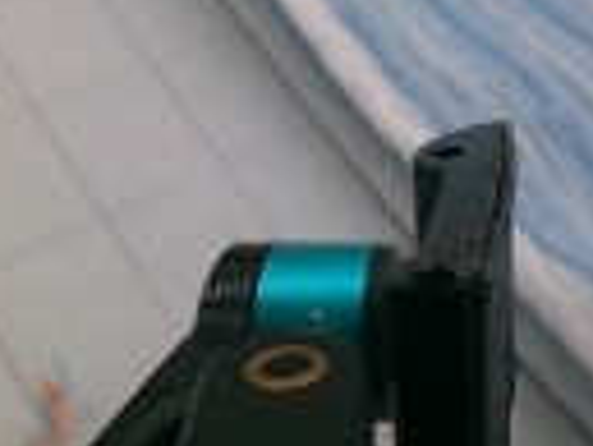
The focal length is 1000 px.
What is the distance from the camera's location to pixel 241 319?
0.079m

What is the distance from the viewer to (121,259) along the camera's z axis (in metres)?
0.152

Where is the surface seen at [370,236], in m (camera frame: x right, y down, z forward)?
(0.012, 0.002, 0.158)

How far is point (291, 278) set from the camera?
0.078 meters

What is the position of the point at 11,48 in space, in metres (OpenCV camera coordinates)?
(-0.043, -0.028, 0.172)

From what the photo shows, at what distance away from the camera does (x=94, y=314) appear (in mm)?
147

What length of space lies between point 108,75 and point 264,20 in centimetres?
2.9

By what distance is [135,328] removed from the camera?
0.480 ft

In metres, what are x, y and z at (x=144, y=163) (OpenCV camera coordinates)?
(-0.022, -0.009, 0.162)

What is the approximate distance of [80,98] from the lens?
168 millimetres

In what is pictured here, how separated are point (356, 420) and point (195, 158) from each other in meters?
0.104

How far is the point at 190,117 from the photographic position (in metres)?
0.168

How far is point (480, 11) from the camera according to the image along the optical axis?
0.618ft

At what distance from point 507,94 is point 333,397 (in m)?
0.123

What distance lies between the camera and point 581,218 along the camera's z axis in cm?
16.3
